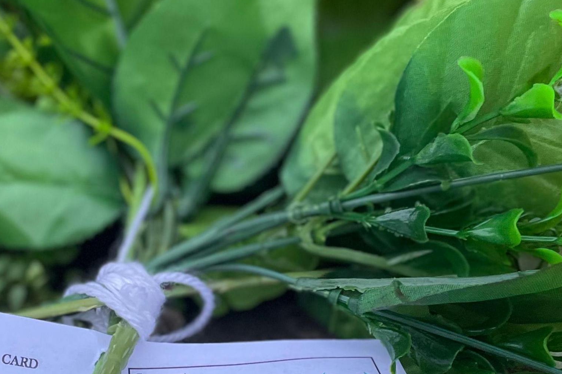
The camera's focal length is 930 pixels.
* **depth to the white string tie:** 21.6 centimeters
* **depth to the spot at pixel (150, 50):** 26.9 centimeters
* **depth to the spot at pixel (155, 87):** 27.2 centimeters
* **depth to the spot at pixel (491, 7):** 20.0 centimeters
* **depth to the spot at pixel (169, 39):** 26.8 centimeters
